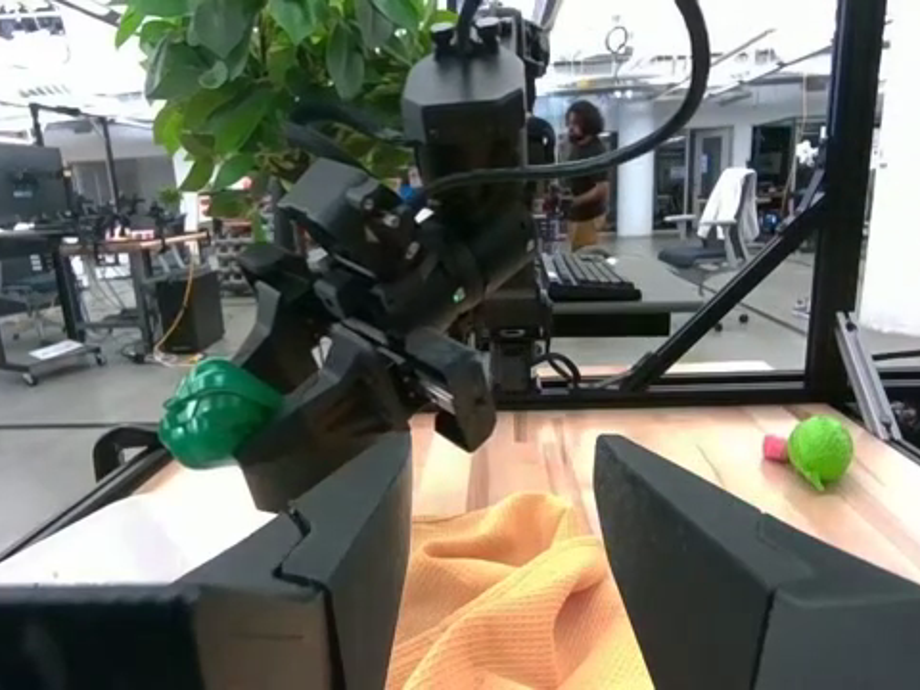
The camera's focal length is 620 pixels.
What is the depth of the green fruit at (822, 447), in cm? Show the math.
Physical span ≈ 5.6 cm
Endpoints: (798, 472), (843, 428)
Span in the image = √((843 - 798)² + (472 - 428)²) = 63 px
Depth = focal length · physical span / span in the image = 620 · 5.6 / 63 = 55.1 cm
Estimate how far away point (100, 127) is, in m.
4.815
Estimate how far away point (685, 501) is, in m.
0.078
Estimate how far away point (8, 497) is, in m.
2.317
